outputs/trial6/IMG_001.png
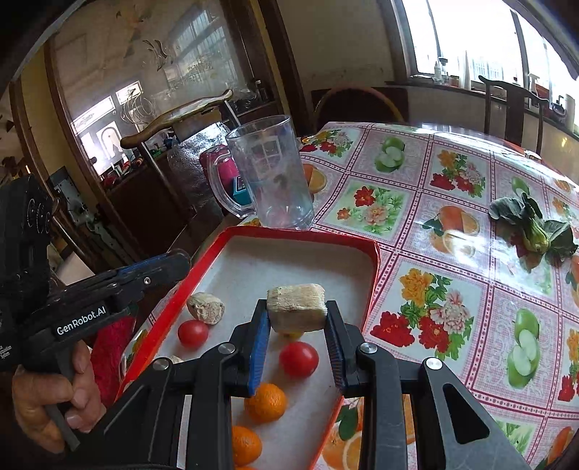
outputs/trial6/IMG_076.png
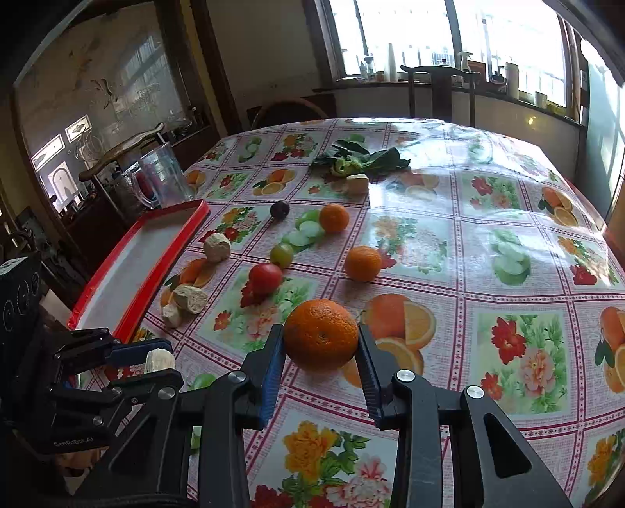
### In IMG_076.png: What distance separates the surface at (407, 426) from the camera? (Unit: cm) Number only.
5.6

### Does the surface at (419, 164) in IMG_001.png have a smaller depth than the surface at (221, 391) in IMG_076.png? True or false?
False.

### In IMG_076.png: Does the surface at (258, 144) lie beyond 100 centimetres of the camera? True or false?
False.

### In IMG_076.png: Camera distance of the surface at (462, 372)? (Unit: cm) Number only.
14.6

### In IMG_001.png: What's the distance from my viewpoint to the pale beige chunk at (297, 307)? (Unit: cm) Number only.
10.5

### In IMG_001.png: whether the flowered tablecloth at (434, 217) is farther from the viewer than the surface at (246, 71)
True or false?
False.

